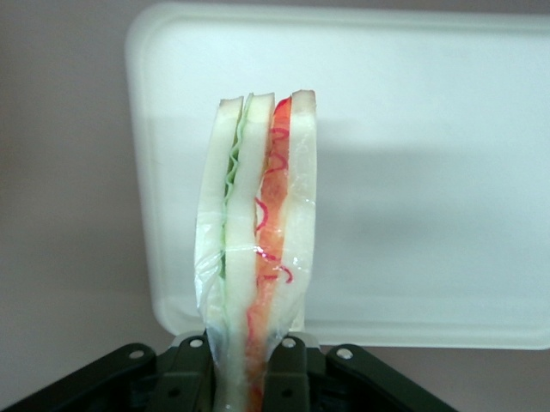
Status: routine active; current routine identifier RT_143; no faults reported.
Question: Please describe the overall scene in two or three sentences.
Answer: A black gripper at the bottom of the view holds a wrapped sandwich, which appears to be a toy or replica, with layers of green and orange-red filling. Behind it, a pale rectangular tray with rounded corners rests on a plain greyish surface.

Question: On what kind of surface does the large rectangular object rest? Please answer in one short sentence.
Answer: It rests on a plain, greyish surface.

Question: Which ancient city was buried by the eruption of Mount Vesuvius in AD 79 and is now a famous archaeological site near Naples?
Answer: Pompeii

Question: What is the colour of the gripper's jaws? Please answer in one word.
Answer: Black

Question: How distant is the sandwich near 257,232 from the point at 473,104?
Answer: Roughly 214 mm

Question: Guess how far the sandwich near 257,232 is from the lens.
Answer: Roughly 115 mm

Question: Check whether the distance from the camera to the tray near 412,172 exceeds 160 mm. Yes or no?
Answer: Yes

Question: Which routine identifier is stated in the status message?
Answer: RT_143

